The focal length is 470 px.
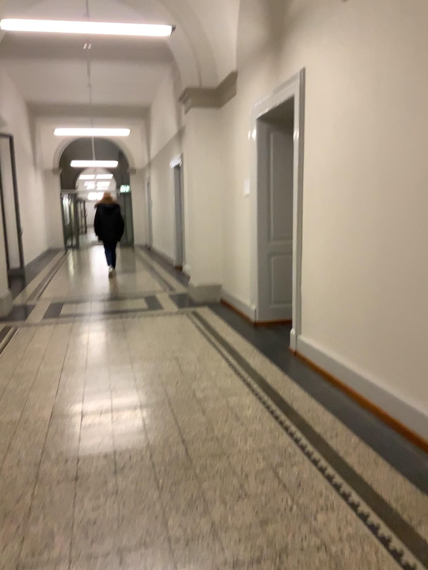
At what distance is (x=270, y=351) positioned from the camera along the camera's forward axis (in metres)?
4.39

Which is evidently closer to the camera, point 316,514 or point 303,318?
point 316,514

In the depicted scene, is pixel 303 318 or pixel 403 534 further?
pixel 303 318

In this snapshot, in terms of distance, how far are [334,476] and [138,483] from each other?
3.23 feet

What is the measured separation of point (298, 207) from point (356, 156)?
84 cm

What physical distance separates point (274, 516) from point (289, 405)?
118 cm

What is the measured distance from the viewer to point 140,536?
200cm

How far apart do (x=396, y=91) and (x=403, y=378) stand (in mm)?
1711

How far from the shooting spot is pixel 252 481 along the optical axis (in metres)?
2.37

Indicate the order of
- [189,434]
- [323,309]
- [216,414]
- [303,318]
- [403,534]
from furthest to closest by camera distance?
1. [303,318]
2. [323,309]
3. [216,414]
4. [189,434]
5. [403,534]

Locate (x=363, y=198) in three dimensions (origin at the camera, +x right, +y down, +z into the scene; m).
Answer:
(1.00, -0.54, 3.17)

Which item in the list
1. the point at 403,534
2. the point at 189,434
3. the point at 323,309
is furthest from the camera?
the point at 323,309

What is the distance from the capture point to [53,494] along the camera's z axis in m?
2.31

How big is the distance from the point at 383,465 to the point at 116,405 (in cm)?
179

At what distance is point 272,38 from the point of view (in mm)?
4824

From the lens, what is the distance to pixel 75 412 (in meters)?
3.26

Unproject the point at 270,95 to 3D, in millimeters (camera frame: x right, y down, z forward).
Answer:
(549, -1776, 4602)

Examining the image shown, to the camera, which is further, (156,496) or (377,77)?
(377,77)

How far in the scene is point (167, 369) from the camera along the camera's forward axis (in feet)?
13.0

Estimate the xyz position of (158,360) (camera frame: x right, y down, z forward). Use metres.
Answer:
(-0.48, 0.72, 4.17)

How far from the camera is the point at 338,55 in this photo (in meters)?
3.42

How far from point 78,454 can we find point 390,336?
1986 millimetres

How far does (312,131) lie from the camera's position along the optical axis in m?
3.83
